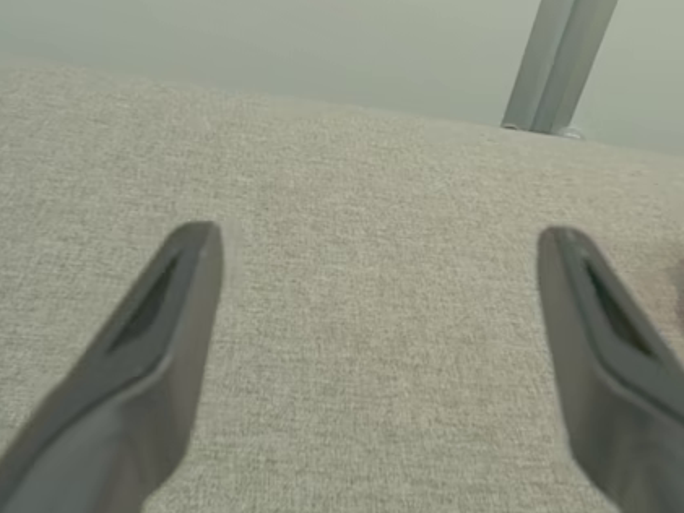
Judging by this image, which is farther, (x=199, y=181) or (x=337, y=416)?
(x=199, y=181)

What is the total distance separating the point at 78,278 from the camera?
0.276 metres

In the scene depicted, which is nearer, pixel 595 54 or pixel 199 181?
pixel 199 181

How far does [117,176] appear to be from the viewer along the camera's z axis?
1.087 ft

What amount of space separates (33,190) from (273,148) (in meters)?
0.116

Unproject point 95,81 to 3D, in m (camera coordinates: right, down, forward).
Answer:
(-0.131, -0.094, 0.417)

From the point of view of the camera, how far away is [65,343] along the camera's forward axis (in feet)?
0.825

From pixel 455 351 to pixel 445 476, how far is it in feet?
0.176

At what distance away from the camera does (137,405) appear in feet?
0.261

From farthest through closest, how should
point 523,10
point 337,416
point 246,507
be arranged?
point 523,10, point 337,416, point 246,507

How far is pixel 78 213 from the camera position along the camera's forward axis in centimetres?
30.5

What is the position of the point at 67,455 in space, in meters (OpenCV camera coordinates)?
(-0.025, 0.018, 0.074)

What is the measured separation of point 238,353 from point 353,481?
58 millimetres

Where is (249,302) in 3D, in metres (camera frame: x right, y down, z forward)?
(-0.032, 0.016, 0.281)

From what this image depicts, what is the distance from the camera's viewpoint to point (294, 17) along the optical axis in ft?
2.304

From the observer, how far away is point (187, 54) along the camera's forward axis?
720mm

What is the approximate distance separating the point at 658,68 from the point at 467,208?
1.629 ft

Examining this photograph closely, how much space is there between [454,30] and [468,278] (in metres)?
0.460

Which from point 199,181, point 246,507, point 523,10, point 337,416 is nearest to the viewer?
point 246,507

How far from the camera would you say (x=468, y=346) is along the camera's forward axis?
28.4 cm

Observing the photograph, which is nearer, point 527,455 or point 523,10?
point 527,455

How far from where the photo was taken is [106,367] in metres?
0.082

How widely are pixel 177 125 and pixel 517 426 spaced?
219 mm
